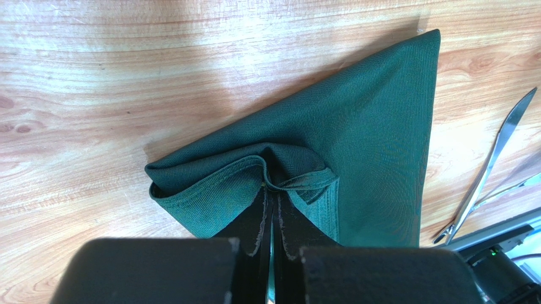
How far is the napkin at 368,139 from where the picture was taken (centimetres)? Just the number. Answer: 16.5
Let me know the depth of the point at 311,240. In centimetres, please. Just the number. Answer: 7.7
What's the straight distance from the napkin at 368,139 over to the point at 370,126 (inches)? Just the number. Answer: 0.4
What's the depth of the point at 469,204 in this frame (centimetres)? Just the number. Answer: 28.6
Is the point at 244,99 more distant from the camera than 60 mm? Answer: yes
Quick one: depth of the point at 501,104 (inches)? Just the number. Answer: 7.7
